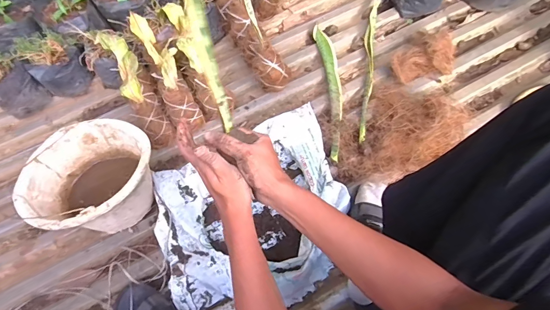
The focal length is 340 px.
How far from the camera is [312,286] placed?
698mm

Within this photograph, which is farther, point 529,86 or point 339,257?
point 529,86

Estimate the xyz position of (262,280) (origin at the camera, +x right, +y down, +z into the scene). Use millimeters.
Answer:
(-16, 156, 433)

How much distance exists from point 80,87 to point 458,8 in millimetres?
1110

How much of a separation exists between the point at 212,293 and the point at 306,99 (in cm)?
51.1

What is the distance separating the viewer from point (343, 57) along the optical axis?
3.050 feet

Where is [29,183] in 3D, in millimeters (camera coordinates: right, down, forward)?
(-487, 57, 683)

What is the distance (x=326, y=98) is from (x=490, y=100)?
41.2cm

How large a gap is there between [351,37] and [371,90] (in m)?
0.193

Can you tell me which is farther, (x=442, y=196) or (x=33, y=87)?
(x=33, y=87)

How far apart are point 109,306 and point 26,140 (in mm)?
505

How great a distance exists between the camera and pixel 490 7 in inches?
36.99

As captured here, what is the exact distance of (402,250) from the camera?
0.410 meters

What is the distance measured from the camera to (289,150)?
0.803 meters

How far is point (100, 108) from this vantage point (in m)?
0.931

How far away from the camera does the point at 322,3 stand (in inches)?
39.44

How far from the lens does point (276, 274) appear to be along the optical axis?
0.665 meters

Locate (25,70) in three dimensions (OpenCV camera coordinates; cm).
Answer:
(-63.1, -21.4, 86.0)

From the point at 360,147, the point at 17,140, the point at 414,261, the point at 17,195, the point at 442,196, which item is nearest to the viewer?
the point at 414,261

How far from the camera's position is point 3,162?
87.6cm

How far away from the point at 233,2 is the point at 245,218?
26.00 inches

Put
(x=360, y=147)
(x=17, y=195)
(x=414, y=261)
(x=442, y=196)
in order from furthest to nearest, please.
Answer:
(x=360, y=147) > (x=17, y=195) > (x=442, y=196) > (x=414, y=261)
